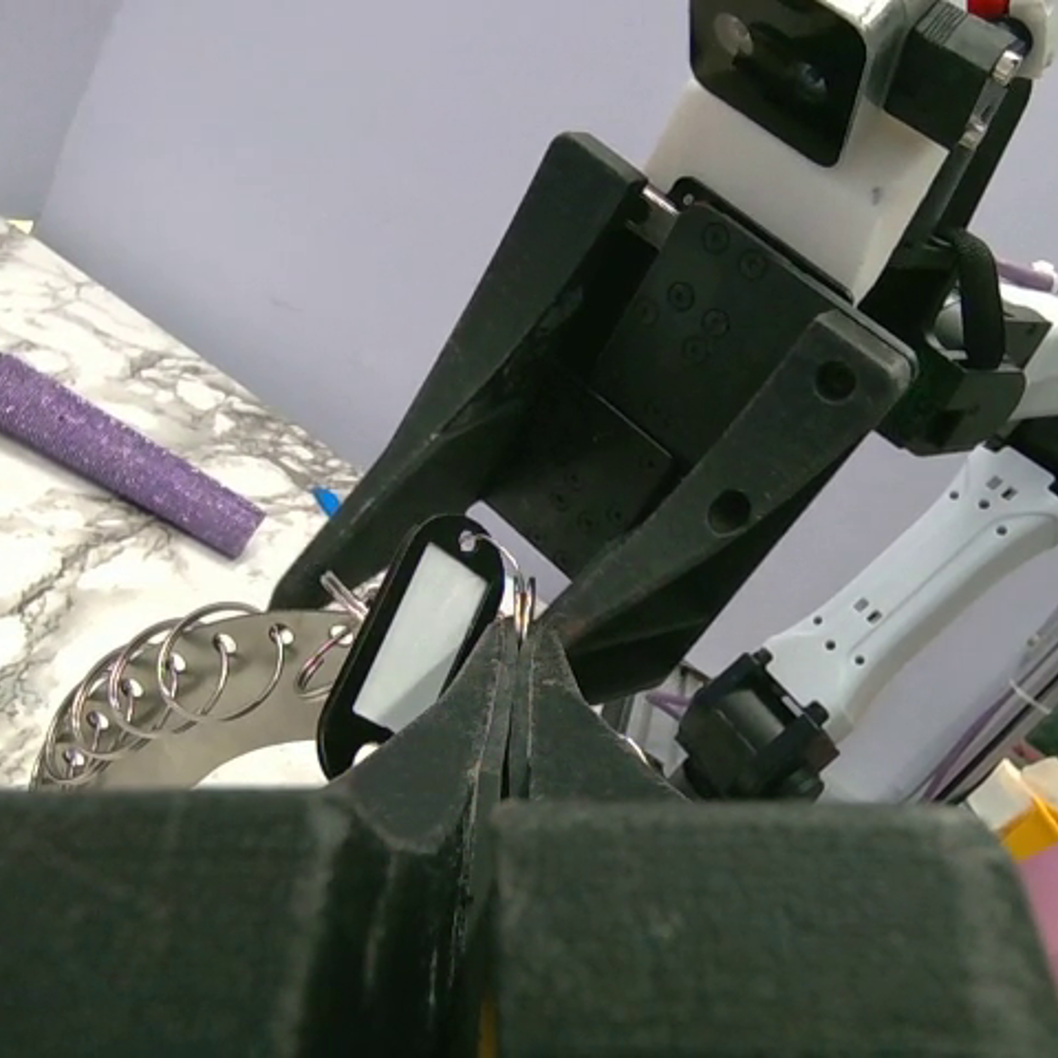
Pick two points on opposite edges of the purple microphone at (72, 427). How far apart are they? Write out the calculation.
Actual size ≈ 4.1 cm
Edges: (55, 459), (87, 401)
Size in the image = √((87 − 55)² + (459 − 401)²) = 66 px
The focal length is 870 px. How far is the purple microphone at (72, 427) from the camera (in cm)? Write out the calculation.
Distance = focal length × actual size / size in the image = 870 × 4.1 / 66 = 54.0 cm
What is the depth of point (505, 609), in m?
0.152
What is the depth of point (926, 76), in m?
0.152
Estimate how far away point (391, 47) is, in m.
0.757
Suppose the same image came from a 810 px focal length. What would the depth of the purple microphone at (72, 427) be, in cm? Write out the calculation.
Distance = focal length × actual size / size in the image = 810 × 4.1 / 66 = 50.3 cm
